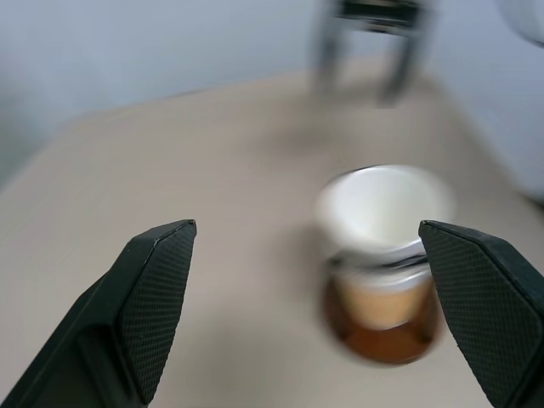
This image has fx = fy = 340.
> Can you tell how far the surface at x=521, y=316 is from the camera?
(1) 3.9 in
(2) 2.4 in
2
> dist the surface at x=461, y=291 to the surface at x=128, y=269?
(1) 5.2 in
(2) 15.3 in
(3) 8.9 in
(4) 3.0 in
4
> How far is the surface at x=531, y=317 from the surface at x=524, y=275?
0.3 in.
